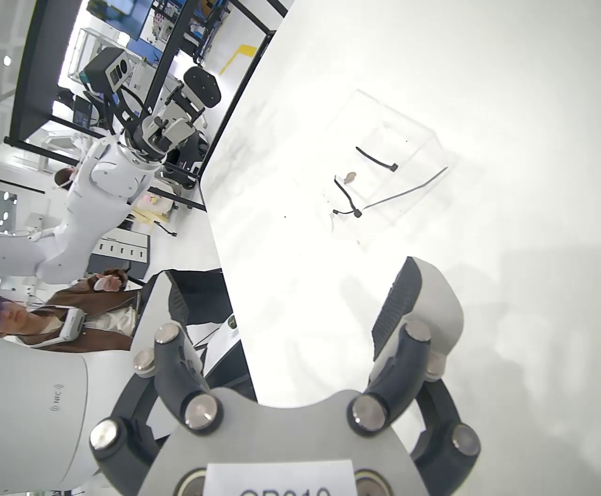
<question>The similar label @ column 282, row 479 or point column 252, row 137, which one's closer?</question>
<answer>the similar label @ column 282, row 479</answer>
<question>Which is more close to camera, point column 205, row 26 or the tray @ column 389, row 119?</question>
<answer>the tray @ column 389, row 119</answer>
<question>What distance separates point column 71, row 233 from the camera? Give it in millimeters. Roughly is fine.</question>
<answer>about 439 mm</answer>
<question>checking depth order, point column 418, row 283 or point column 436, row 90 nearer the camera?</question>
<answer>point column 418, row 283</answer>
<question>Which is further into the scene, point column 338, row 152 or point column 231, row 148?</question>
<answer>point column 231, row 148</answer>
<question>Distance between the similar label @ column 282, row 479 and the tray @ column 389, row 119 please
Give it in millimeters. Roughly is fine.</question>
<answer>about 248 mm</answer>
